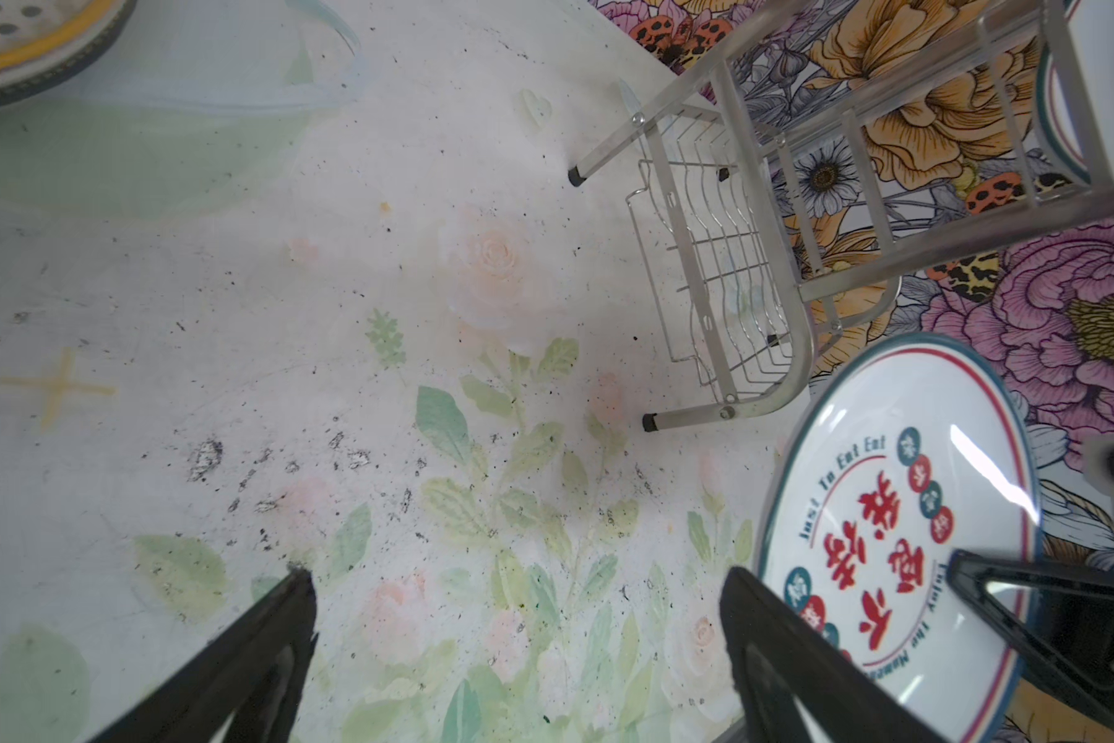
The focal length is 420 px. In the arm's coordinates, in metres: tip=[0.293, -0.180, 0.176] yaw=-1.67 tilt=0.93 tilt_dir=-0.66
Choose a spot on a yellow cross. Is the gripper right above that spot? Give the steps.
Yellow cross: at (55, 385)
Spot straight below the gripper: (336, 537)
Gap right in the image ~ -0.117 m
Gap up in the image ~ 0.063 m
Image right, in the arm's axes = (cos(yaw), sin(yaw)) = (cos(-1.67), sin(-1.67)) = (-0.099, -0.995)
Image up, in the arm's axes = (-sin(yaw), cos(yaw)) = (0.995, -0.099)
Move = gap right * image right + gap up * image up = -0.117 * (-0.099, -0.995) + 0.063 * (0.995, -0.099) = (0.074, 0.110) m
Goal = tip + move = (0.293, -0.180) + (0.074, 0.110) = (0.367, -0.070) m
Length of the move = sqrt(0.074**2 + 0.110**2) = 0.133 m
Lined up (within 0.02 m)? 0.133 >= 0.02, so no
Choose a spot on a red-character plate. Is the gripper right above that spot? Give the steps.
Red-character plate: at (905, 478)
Spot straight below the gripper: (336, 537)
Gap right in the image ~ 0.214 m
Gap up in the image ~ 0.024 m
Image right, in the arm's axes = (cos(yaw), sin(yaw)) = (cos(-1.67), sin(-1.67)) = (-0.099, -0.995)
Image up, in the arm's axes = (-sin(yaw), cos(yaw)) = (0.995, -0.099)
Move = gap right * image right + gap up * image up = 0.214 * (-0.099, -0.995) + 0.024 * (0.995, -0.099) = (0.003, -0.215) m
Goal = tip + move = (0.293, -0.180) + (0.003, -0.215) = (0.296, -0.395) m
Length of the move = sqrt(0.003**2 + (-0.215)**2) = 0.215 m
Lined up (within 0.02 m)? 0.215 >= 0.02, so no
